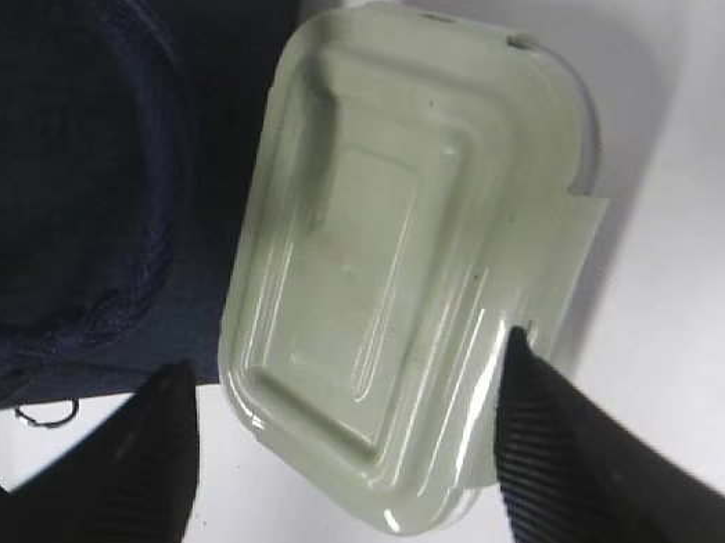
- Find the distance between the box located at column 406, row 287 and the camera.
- About 0.188 m.
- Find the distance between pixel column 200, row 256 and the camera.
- About 0.255 m.
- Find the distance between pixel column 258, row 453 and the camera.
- About 0.324 m.
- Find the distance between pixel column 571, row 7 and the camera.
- About 0.211 m.
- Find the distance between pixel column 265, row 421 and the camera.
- About 0.229 m.
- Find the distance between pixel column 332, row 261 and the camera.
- About 0.206 m.
